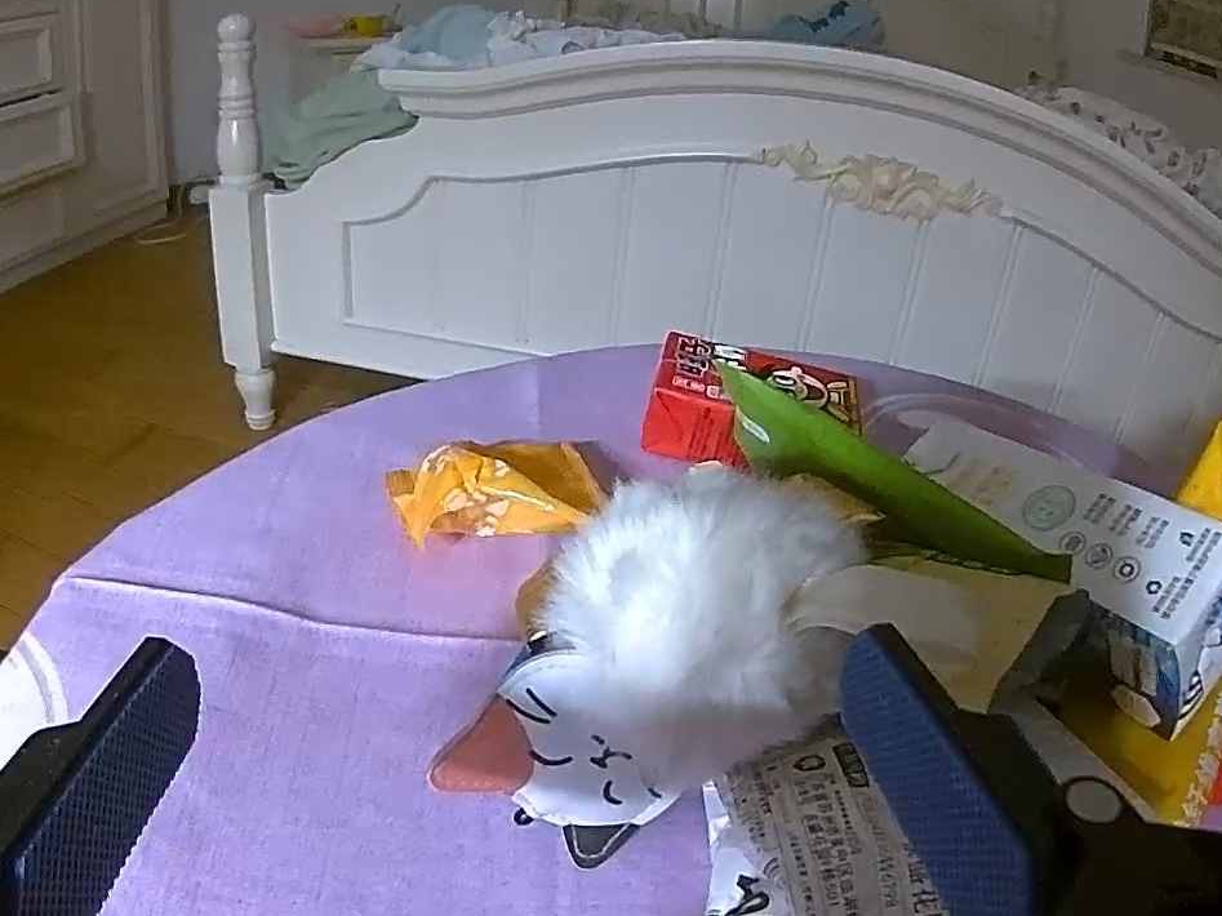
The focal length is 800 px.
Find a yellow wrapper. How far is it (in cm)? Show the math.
Pixel: (469, 485)
Opposite edges: (392, 498), (593, 479)
Size in the image = sqrt((593 - 392)^2 + (498 - 479)^2) = 202 px
Physical size ≈ 7.0 cm
Distance = focal length * physical size / size in the image = 800 * 7.0 / 202 = 27.7 cm
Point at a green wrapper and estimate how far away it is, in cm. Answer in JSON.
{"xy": [783, 439], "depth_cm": 24.3}
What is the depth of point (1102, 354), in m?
0.88
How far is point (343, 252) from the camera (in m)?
1.17
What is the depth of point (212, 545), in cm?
25.2
